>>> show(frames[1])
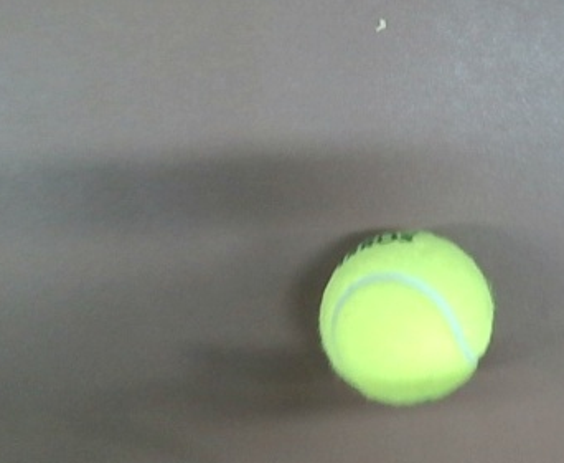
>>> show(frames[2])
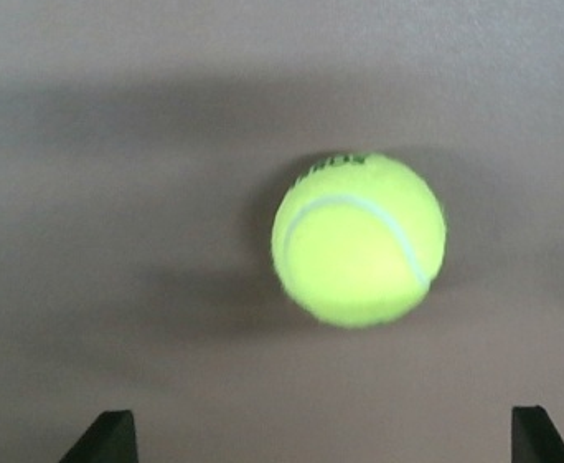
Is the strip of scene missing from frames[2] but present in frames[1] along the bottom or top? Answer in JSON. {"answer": "top"}
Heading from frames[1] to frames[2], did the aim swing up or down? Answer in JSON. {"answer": "down"}
